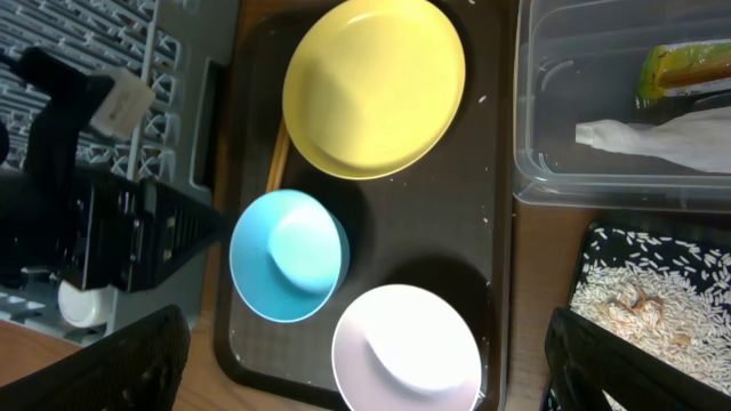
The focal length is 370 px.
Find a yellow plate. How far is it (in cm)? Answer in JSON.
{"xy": [374, 81], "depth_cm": 36.7}
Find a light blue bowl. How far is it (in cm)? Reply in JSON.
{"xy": [290, 249], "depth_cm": 38.2}
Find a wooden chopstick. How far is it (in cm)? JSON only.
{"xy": [282, 136], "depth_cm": 39.9}
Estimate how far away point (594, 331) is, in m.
0.078
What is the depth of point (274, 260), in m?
0.388
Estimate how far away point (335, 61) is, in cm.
38.5
